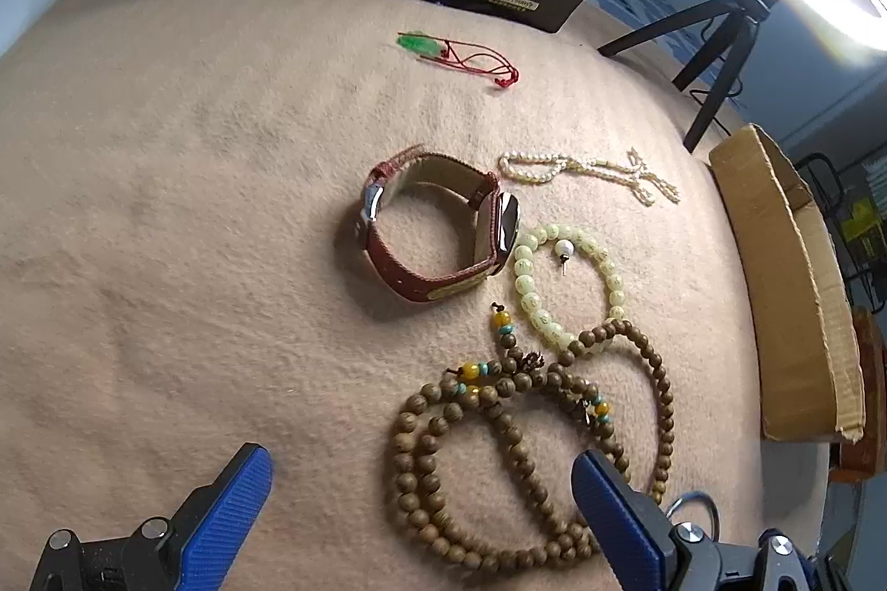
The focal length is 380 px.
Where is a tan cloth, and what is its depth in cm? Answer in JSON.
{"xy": [149, 287], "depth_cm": 11.2}
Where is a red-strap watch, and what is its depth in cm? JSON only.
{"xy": [497, 209], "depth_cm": 13.1}
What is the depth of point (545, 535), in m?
0.127
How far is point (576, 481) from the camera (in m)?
0.106
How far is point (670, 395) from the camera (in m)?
0.152
